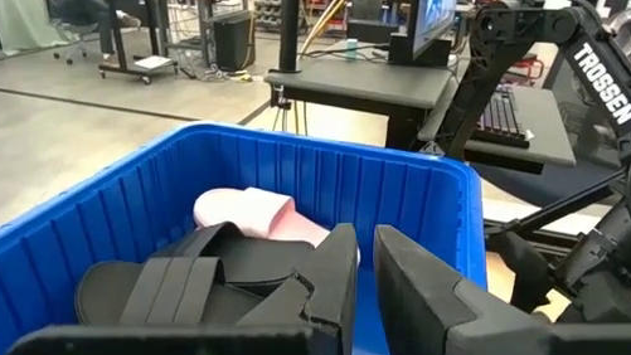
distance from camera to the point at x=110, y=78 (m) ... 4.22
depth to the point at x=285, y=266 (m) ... 0.49
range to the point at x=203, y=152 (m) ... 0.64
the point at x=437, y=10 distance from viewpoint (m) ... 1.01
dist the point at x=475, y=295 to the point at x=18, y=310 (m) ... 0.46
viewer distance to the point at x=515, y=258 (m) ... 0.44
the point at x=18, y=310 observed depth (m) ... 0.39
